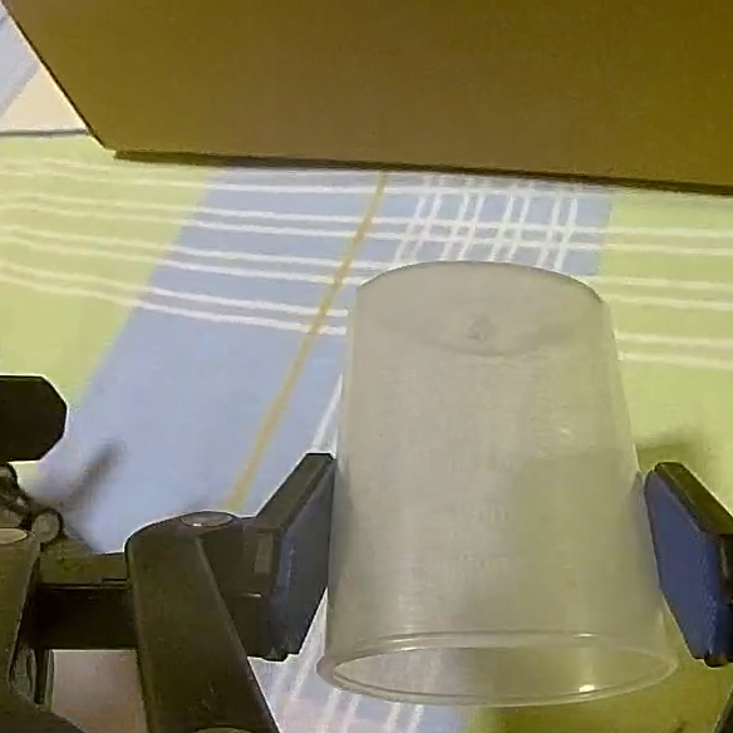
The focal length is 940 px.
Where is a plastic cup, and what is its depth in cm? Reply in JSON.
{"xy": [493, 574], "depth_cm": 11.5}
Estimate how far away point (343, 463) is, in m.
0.133
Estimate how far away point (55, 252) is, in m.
0.313
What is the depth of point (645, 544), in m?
0.126
